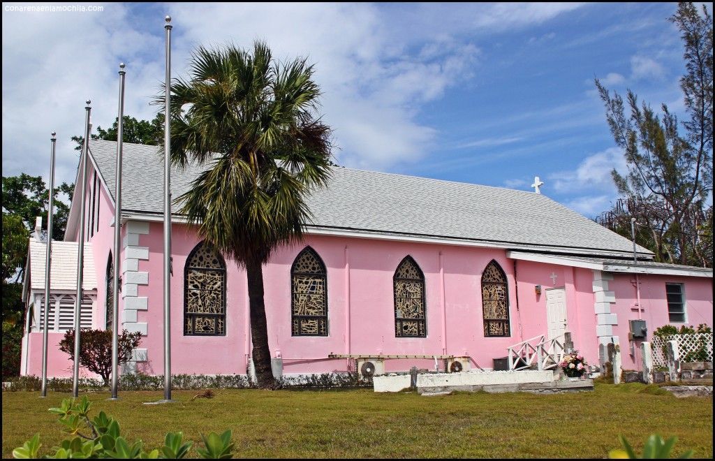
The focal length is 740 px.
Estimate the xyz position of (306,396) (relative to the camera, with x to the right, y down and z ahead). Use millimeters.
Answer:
(-1117, 3660, 16266)

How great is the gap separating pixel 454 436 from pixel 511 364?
16.0m

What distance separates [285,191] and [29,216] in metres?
25.1

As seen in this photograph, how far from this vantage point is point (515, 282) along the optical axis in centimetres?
2722

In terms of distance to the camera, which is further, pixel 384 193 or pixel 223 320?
pixel 384 193

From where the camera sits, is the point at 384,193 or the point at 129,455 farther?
the point at 384,193

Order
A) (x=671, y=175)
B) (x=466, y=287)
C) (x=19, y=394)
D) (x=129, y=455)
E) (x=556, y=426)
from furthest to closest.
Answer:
(x=671, y=175), (x=466, y=287), (x=19, y=394), (x=556, y=426), (x=129, y=455)

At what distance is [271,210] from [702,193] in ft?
84.0

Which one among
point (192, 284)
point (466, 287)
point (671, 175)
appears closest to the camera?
point (192, 284)

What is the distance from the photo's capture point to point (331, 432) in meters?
10.0

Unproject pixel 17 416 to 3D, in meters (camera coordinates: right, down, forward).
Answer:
(-5.55, 3.04, 12.02)

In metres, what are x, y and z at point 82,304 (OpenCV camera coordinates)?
(-8.95, 2.42, 24.00)

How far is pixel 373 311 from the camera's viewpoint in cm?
2406

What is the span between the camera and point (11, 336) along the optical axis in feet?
103

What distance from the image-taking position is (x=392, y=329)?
79.7 feet

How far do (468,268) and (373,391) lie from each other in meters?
9.16

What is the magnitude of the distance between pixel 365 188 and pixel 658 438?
2426 centimetres

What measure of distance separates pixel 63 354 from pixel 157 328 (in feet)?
11.6

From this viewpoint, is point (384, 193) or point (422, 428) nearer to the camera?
point (422, 428)

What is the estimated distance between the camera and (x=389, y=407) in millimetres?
13188

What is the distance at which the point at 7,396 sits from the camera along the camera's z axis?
53.6 feet

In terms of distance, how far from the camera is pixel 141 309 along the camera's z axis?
20.3 m

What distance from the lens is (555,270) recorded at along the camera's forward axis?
85.1 ft
